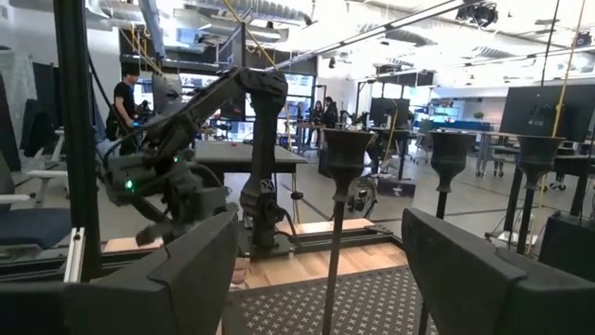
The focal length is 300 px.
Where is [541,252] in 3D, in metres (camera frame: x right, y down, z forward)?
(1.760, 0.595, 2.128)

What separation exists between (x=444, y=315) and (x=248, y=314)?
0.268m

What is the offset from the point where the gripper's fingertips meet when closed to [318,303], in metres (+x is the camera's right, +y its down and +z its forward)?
(0.016, 0.133, 0.230)

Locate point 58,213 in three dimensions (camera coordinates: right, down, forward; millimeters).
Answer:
(-1531, 287, 1932)

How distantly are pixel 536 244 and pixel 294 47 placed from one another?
4.500 m

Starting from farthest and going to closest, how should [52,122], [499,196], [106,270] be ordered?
[499,196] → [52,122] → [106,270]

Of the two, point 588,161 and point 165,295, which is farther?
point 588,161

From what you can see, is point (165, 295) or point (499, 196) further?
point (499, 196)

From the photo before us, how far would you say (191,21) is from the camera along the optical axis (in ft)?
16.219

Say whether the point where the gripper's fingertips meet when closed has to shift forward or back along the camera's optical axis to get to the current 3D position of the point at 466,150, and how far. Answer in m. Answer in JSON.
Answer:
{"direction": "forward", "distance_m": 0.111}

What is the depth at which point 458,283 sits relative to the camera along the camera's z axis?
0.249 ft

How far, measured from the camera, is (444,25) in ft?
15.989

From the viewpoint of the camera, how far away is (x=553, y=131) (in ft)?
6.977

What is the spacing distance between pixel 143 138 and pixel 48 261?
35.2 centimetres

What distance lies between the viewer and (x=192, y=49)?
17.141ft

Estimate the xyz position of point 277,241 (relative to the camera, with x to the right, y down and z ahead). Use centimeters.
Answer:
(-4.3, 17.9, 74.6)

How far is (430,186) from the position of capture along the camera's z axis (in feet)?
16.143

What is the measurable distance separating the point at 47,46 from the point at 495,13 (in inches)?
267.60

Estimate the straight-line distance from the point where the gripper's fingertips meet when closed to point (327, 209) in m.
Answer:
3.651

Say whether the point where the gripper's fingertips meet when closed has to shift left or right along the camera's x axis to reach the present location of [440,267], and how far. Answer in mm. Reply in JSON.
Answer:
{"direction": "right", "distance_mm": 30}

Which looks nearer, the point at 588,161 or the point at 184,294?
the point at 184,294

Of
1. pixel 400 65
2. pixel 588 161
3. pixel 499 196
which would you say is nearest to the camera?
pixel 588 161

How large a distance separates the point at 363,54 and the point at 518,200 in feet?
11.093

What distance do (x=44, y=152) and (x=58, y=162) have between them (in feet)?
1.240

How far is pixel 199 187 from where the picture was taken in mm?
489

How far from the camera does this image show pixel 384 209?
12.598ft

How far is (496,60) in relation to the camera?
15.764 ft
